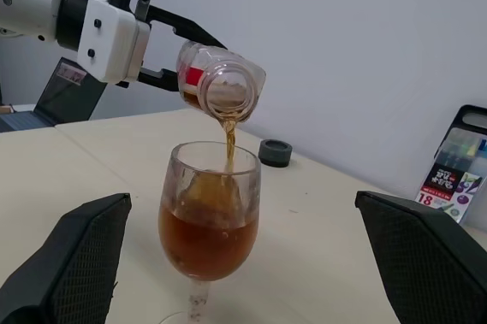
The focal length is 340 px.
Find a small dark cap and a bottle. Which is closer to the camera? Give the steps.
Small dark cap: pixel (276, 150), depth ~ 61.9 cm
Bottle: pixel (220, 77), depth ~ 21.0 cm
Compare the depths: 21.0 < 61.9
Closer to the camera: bottle
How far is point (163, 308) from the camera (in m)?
0.303
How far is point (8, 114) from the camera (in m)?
0.973
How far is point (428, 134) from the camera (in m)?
0.545
